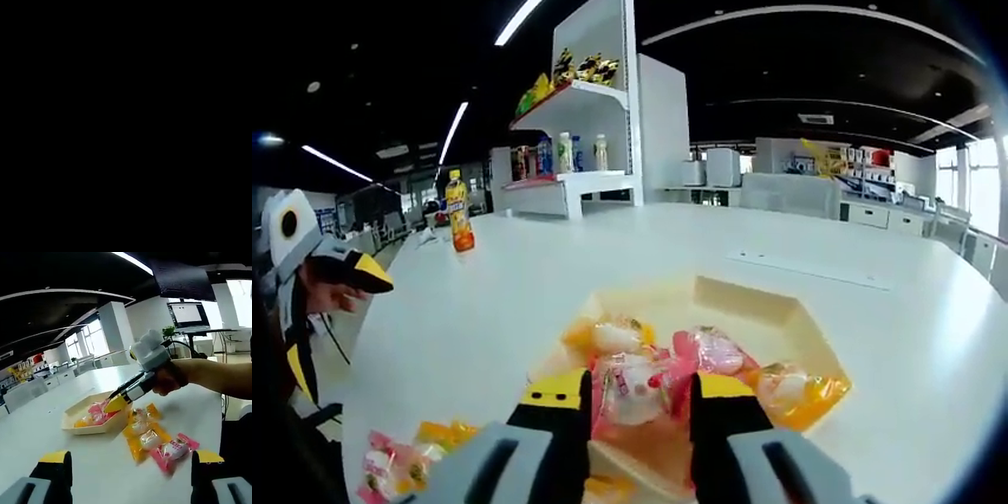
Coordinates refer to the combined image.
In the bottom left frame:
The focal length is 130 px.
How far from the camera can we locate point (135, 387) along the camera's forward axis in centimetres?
26.1

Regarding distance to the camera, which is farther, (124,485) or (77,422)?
(77,422)

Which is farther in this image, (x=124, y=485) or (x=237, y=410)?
(x=237, y=410)

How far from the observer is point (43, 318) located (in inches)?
131.71

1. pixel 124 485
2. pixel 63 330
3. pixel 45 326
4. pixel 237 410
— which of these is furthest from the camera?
pixel 63 330

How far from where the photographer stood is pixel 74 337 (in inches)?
217.54

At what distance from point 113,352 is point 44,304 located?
2487 millimetres

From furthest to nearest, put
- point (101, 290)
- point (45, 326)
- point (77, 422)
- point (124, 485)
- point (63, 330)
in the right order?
point (63, 330)
point (45, 326)
point (101, 290)
point (77, 422)
point (124, 485)

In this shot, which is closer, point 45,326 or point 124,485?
point 124,485

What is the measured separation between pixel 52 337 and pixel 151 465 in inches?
262.05

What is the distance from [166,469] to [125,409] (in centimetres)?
18.0

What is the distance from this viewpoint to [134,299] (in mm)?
4512

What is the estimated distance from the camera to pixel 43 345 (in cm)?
535.9

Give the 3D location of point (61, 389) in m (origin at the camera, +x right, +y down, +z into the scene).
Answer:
(-0.486, 0.077, 0.909)

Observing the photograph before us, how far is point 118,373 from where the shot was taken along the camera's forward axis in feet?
2.732

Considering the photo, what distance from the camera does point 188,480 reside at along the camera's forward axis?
115 millimetres

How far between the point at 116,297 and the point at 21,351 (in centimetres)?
504.1

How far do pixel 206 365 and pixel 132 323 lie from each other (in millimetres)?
5282

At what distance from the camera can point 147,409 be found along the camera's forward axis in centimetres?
29.3

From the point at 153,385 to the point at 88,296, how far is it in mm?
4107

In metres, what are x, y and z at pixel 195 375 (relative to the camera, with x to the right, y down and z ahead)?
(0.163, -0.008, 0.277)

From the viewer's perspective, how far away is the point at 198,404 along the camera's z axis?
0.904ft

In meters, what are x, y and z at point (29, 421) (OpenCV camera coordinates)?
(-0.447, 0.188, 0.459)
